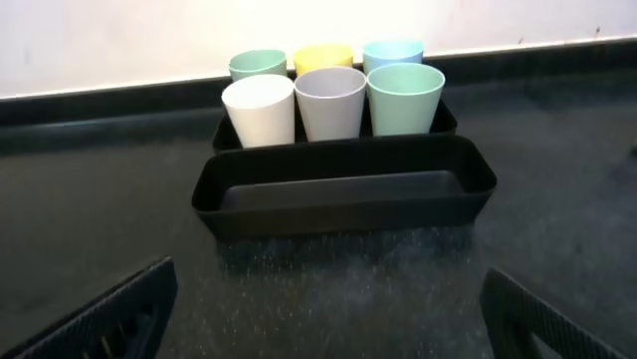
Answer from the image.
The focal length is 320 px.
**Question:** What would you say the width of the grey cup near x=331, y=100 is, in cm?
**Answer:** roughly 6.5 centimeters

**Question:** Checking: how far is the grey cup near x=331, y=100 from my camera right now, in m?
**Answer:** 0.301 meters, roughly.

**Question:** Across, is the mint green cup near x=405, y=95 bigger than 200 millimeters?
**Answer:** No

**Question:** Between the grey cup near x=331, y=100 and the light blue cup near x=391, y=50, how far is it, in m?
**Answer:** About 0.160 meters, straight-line.

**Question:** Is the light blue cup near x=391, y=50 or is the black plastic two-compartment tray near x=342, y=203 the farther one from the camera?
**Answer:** The light blue cup is deeper.

